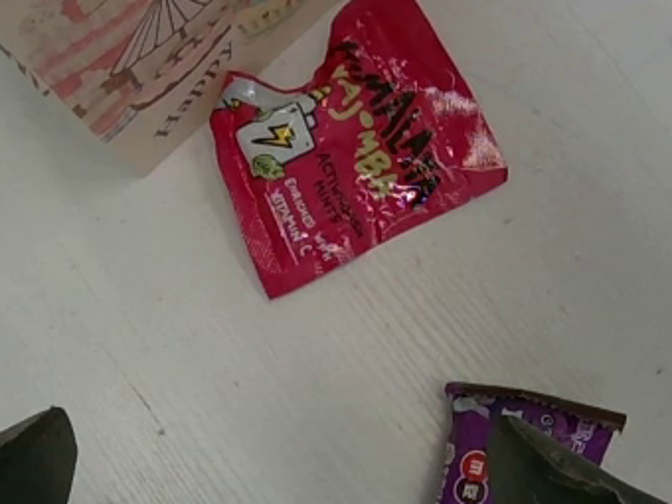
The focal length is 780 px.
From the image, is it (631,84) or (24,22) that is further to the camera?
(631,84)

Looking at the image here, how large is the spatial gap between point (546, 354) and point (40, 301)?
19.9 centimetres

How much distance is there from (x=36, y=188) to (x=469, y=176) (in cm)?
17.1

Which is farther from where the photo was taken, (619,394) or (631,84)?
(631,84)

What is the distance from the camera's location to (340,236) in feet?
0.982

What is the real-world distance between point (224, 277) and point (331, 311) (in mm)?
44

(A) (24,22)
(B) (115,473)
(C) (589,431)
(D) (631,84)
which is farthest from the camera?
(D) (631,84)

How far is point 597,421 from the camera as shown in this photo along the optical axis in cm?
26.2

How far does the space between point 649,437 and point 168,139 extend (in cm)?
21.5

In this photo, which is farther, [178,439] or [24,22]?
[178,439]

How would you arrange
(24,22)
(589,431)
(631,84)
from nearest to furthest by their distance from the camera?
1. (24,22)
2. (589,431)
3. (631,84)

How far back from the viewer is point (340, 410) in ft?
0.967

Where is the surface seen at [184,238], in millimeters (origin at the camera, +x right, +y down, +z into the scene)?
(-60, -5, 307)

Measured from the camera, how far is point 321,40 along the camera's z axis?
1.038 ft

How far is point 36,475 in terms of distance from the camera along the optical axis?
4.91 inches

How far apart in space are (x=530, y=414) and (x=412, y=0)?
160 mm

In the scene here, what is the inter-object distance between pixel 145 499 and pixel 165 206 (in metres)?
0.115

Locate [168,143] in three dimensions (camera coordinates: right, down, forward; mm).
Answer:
(-64, -41, 302)

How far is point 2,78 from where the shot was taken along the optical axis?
0.319m

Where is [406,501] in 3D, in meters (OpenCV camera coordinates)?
(0.027, 0.095, 0.288)

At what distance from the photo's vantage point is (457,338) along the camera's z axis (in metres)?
0.299

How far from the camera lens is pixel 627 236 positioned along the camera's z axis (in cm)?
30.5

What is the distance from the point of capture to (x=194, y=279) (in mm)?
304
